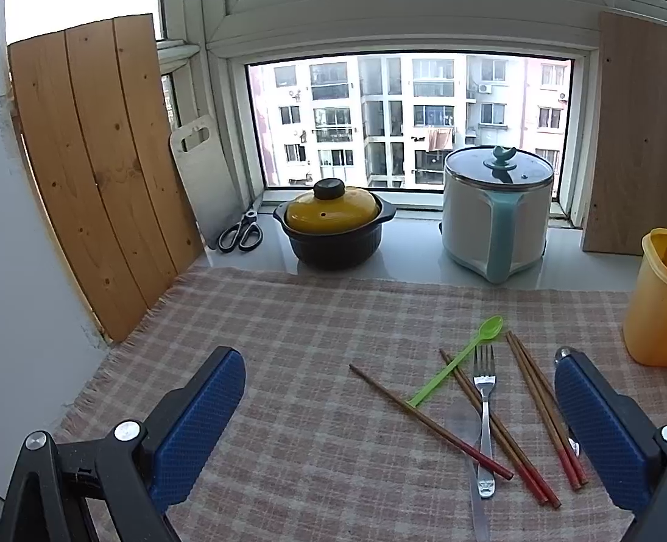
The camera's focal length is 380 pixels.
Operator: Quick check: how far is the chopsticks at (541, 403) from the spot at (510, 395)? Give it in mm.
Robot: 36 mm
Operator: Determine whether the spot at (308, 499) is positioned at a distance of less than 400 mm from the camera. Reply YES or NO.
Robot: YES
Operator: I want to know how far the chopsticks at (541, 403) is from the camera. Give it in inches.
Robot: 13 in
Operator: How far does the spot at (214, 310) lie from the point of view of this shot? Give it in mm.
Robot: 544 mm
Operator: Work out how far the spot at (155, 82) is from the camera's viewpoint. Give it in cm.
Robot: 50 cm
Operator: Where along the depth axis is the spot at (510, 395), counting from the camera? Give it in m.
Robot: 0.36 m
